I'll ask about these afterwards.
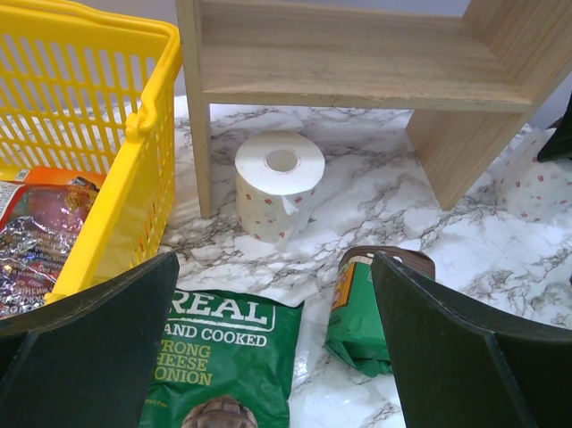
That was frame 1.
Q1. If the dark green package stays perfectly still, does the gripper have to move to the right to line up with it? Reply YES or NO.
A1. NO

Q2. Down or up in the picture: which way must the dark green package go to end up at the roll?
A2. up

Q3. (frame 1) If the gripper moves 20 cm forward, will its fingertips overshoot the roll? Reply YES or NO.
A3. NO

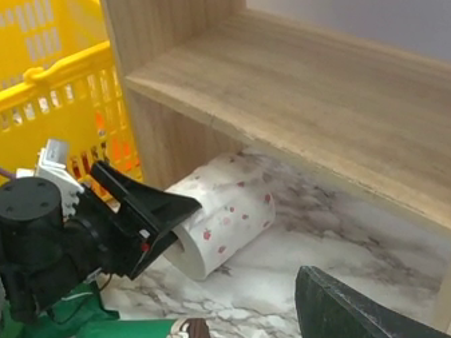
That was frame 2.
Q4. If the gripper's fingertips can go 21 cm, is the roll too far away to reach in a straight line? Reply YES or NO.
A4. YES

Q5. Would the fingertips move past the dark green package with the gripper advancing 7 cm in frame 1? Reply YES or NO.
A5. YES

